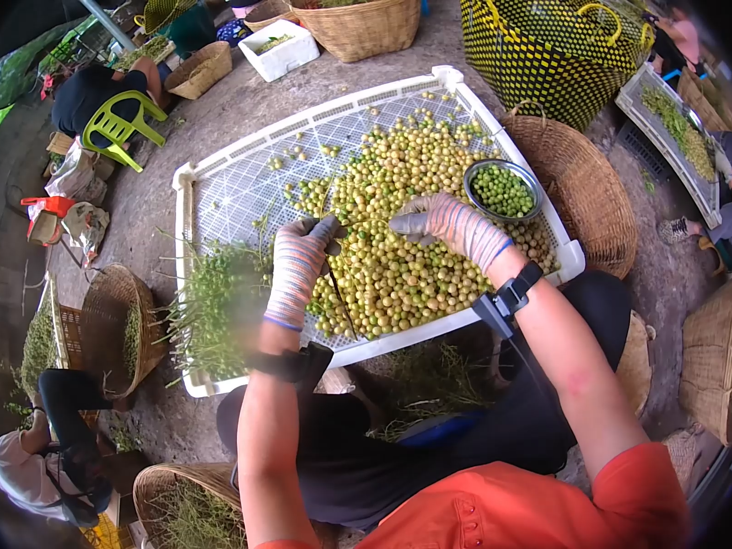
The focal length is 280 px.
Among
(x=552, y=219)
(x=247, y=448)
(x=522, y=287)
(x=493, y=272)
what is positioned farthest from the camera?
(x=552, y=219)

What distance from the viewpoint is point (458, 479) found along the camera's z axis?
262 mm

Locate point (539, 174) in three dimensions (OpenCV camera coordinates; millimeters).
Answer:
(622, -357, 822)

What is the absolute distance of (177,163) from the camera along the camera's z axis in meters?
1.18

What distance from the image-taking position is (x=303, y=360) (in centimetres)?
31.0

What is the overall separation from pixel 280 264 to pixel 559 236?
48.6 cm

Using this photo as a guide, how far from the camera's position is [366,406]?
2.049ft

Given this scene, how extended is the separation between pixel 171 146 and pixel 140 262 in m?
0.76

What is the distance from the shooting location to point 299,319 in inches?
11.86

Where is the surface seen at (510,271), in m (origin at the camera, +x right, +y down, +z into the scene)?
(0.169, -0.004, 0.298)

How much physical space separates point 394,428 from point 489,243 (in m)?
0.51

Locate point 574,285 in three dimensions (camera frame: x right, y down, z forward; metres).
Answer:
(0.293, 0.015, 0.315)

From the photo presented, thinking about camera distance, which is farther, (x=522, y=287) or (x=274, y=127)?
(x=274, y=127)

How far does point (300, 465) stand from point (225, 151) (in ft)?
2.42

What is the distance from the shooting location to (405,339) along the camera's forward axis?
0.44 meters

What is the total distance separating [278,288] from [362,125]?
19.70 inches

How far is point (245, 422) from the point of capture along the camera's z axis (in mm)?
254

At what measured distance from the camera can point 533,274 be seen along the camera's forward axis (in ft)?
0.91

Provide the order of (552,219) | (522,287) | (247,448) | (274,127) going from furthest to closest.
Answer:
(274,127) > (552,219) > (522,287) > (247,448)

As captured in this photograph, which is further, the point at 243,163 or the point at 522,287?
the point at 243,163

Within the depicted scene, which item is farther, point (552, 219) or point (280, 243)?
point (552, 219)

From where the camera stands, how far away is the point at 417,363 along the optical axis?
2.167ft

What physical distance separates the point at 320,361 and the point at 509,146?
0.56m
